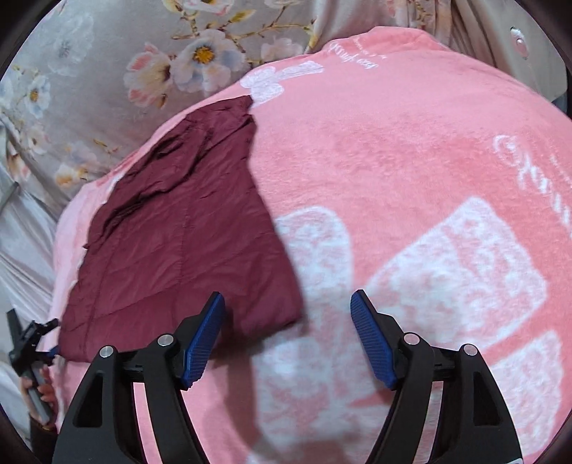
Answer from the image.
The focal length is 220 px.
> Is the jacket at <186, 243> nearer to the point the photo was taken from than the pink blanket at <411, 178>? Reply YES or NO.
NO
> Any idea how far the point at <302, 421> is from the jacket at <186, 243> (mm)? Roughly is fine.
172
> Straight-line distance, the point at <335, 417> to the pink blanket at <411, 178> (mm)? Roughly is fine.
171
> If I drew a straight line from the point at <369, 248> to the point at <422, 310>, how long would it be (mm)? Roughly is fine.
53
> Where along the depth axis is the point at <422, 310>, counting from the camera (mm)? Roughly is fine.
102
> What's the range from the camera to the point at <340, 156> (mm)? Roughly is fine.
197
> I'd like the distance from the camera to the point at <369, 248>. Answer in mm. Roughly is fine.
136
